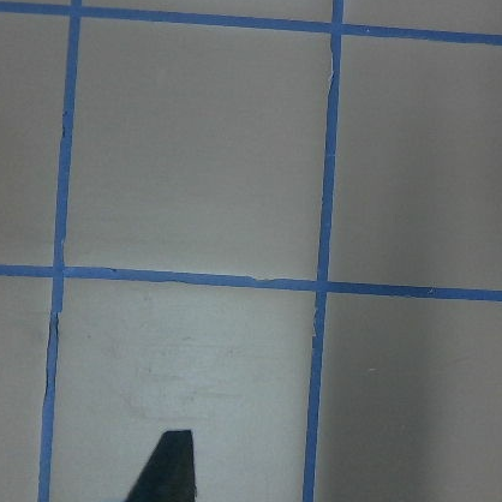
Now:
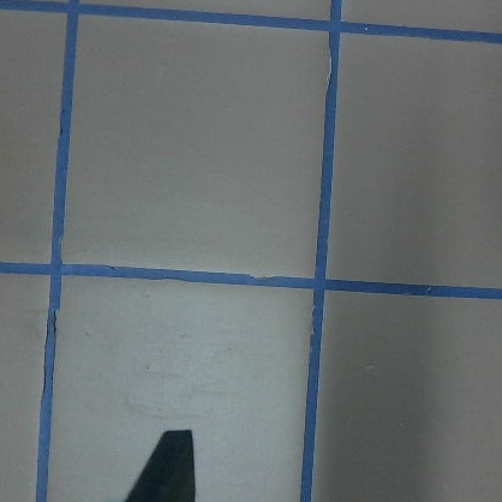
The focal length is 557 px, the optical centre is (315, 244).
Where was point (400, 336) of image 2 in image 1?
[402, 338]
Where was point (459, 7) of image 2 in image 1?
[460, 10]
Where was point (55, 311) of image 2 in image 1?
[57, 314]
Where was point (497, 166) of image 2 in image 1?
[499, 168]
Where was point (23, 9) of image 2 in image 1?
[25, 11]
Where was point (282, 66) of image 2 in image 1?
[284, 68]
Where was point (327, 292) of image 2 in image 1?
[329, 294]
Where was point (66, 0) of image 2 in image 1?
[68, 3]
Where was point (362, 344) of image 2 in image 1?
[364, 346]
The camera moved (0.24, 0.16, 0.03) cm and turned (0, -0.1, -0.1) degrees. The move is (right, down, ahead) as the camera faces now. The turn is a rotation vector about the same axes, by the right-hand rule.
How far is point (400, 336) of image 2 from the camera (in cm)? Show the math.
Match in image 1: (402, 338)
Lens distortion: small
Without the rotation = (402, 338) rotated by (0, 0.1, 0.1) degrees = (403, 338)
Disparity in x = 403 − 400 = 3 px, too small to triangulate
Depth by eye ≈ 51.1 cm
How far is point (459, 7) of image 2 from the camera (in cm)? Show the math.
Match in image 1: (460, 10)
Lens distortion: small
Without the rotation = (460, 10) rotated by (0, 0.1, 0.1) degrees = (461, 10)
Disparity in y = 10 − 7 = 3 px, too small to triangulate
Depth by eye ≈ 51.4 cm
